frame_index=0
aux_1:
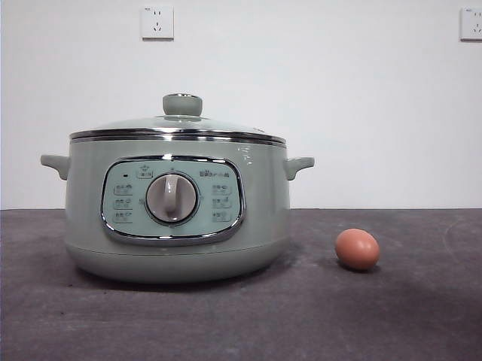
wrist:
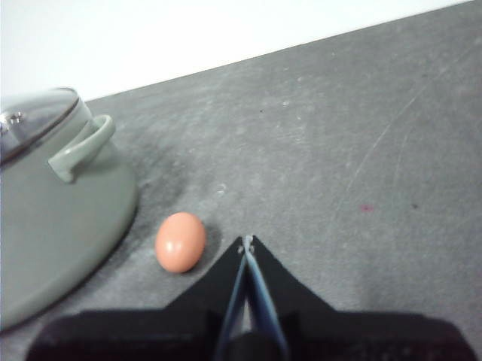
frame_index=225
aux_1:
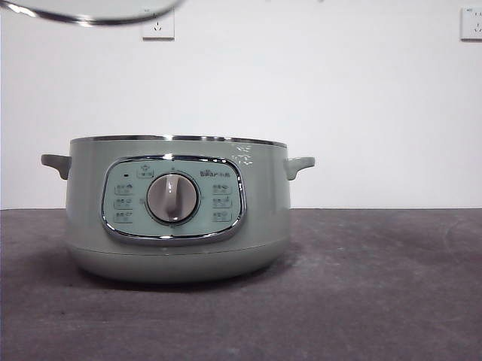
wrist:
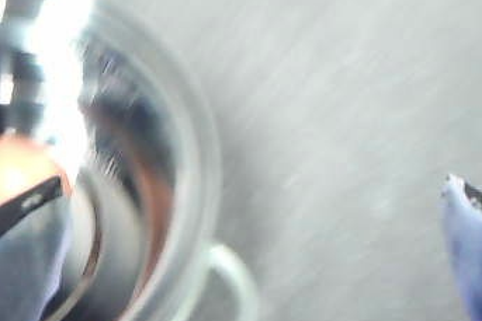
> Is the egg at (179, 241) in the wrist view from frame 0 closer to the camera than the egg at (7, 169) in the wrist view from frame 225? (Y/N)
Y
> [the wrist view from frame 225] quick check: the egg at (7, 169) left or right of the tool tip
left
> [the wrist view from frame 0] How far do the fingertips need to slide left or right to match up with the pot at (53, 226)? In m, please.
left: 0.158
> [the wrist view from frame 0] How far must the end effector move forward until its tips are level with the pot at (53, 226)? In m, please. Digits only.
0.131
